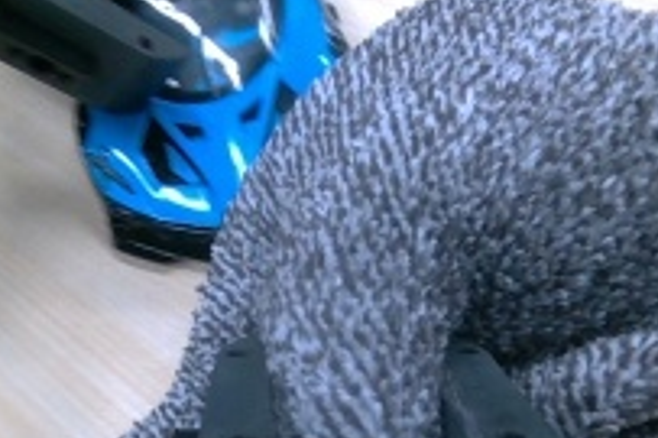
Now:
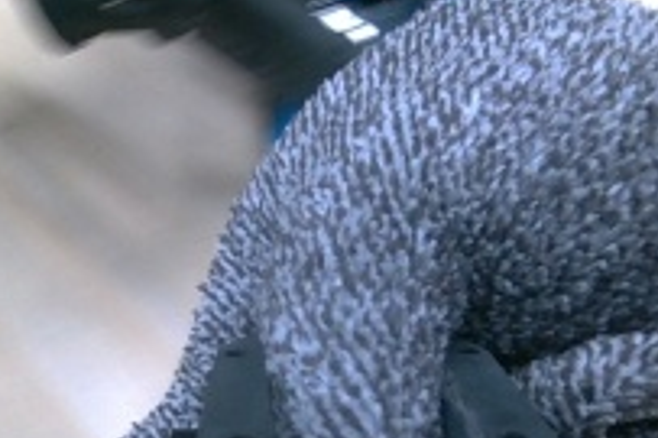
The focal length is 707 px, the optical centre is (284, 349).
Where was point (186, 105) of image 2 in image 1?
[11, 118]
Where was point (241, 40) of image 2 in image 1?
[28, 47]
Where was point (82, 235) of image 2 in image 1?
out of view
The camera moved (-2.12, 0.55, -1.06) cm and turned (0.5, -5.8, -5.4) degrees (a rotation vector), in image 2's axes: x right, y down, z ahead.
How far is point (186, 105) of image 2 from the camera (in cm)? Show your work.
Same point in image 1: (11, 118)
Lens distortion: small
With the camera's turn undone = (11, 118) rotated by (-0.5, 5.8, 5.4) degrees = (113, 111)
Disparity in x = 113 - 186 = -73 px
Pixels from centre = 113 - 284 = -171 px
Depth = (focal length · move right - pixels from centre · move ahead) / disparity = (707 · (-2.12) - (-171) · (-1.06)) / (-73) = (-1498.84 - 181.26) / (-73) = -1680.1 / (-73) = 23.0 cm
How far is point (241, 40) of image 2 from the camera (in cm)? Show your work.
Same point in image 1: (28, 47)
Lens distortion: small
With the camera's turn undone = (28, 47) rotated by (-0.5, 5.8, 5.4) degrees = (135, 44)
Disparity in x = 135 - 241 = -106 px
Pixels from centre = 135 - 284 = -149 px
Depth = (focal length · move right - pixels from centre · move ahead) / disparity = (707 · (-2.12) - (-149) · (-1.06)) / (-106) = (-1498.84 - 157.94) / (-106) = -1656.78 / (-106) = 15.6 cm
